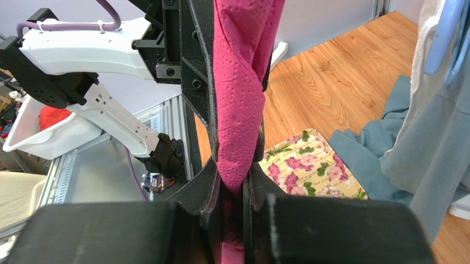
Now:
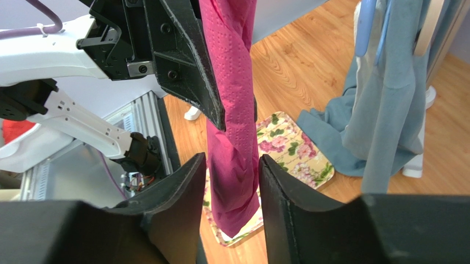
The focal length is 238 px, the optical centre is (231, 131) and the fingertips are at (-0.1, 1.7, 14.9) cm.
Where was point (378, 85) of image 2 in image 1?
[444, 109]
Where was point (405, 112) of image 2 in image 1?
out of view
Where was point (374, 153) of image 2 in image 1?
[429, 185]
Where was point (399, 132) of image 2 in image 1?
[466, 164]
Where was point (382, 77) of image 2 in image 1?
[453, 100]
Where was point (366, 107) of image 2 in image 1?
[421, 133]
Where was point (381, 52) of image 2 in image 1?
[458, 71]
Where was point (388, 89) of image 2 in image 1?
[463, 114]
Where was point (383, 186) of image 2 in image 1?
[435, 223]
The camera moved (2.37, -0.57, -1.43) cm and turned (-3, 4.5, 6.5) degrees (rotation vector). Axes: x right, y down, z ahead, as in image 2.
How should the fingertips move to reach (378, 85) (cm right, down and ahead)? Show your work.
In image 1: (444, 109)
Lens distortion: small
Without the rotation = (444, 109) rotated by (3, -4.5, -6.5) degrees = (410, 76)
Parallax in x = 410 - 378 = 32 px
Pixels from centre = 410 - 231 = 179 px
Depth = (focal length · move right - pixels from centre · move ahead) / parallax = (238 · 2.37 - 179 · (-1.43)) / 32 = (564.06 - (-255.97)) / 32 = 820.03 / 32 = 25.6 cm
Right of the camera ≈ 16.0 cm
Down from the camera ≈ -5.0 cm
From the fingertips = (right, down, depth) - fingertips = (16.0, -5.0, 25.6) - (-0.1, 1.7, 14.9) = (16.1, -6.7, 10.7) cm
Is that point where the fingertips would close? no
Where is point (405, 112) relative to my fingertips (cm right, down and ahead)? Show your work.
In image 1: out of view, so can't triangulate
Depth by eye ≈ 23.1 cm
Right of the camera ≈ 17.1 cm
Down from the camera ≈ -1.9 cm
From the fingertips = (right, down, depth) - fingertips = (17.1, -1.9, 23.1) - (-0.1, 1.7, 14.9) = (17.2, -3.6, 8.2) cm
Is that point where the fingertips would close? no
